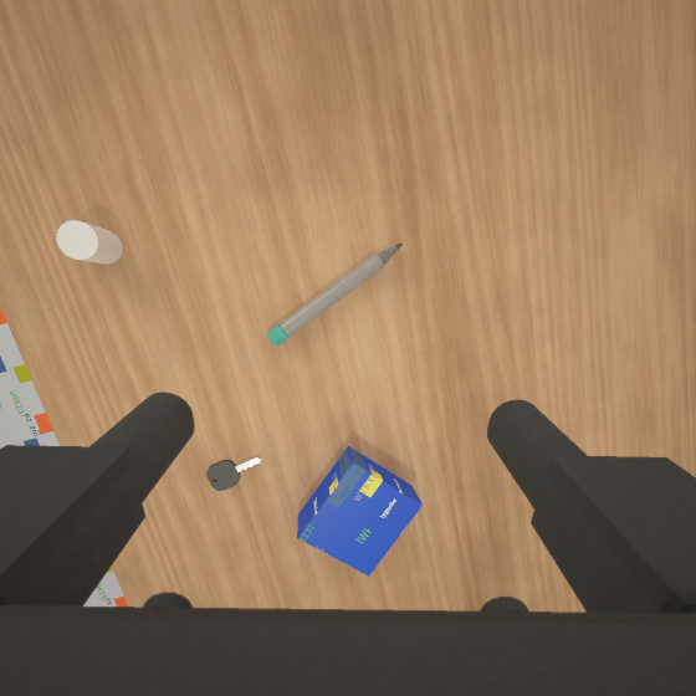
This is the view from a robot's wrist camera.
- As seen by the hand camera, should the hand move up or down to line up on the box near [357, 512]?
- Down
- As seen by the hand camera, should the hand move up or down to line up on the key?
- Down
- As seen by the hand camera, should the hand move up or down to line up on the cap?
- Up
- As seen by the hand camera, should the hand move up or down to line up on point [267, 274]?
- Up
